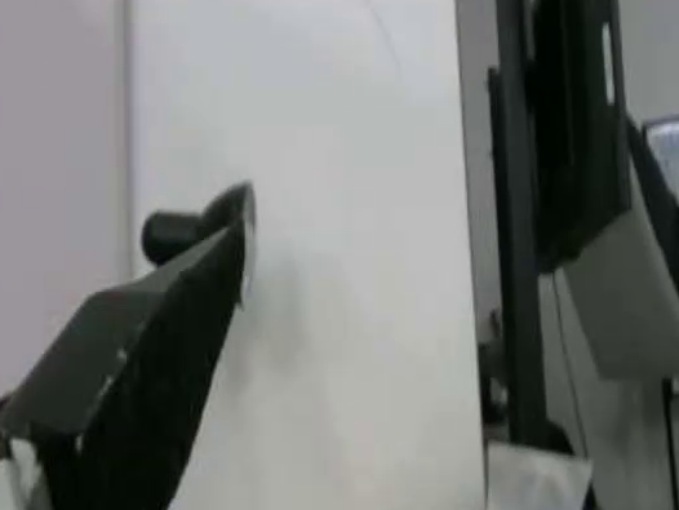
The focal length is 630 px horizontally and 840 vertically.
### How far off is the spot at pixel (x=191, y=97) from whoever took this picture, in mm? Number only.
1045

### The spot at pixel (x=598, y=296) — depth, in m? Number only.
2.029

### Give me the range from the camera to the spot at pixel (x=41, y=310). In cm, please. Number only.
102.8

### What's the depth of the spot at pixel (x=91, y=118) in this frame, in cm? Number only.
103.6

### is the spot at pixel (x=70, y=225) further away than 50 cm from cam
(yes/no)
yes

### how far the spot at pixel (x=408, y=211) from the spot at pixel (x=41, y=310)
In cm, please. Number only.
56.9

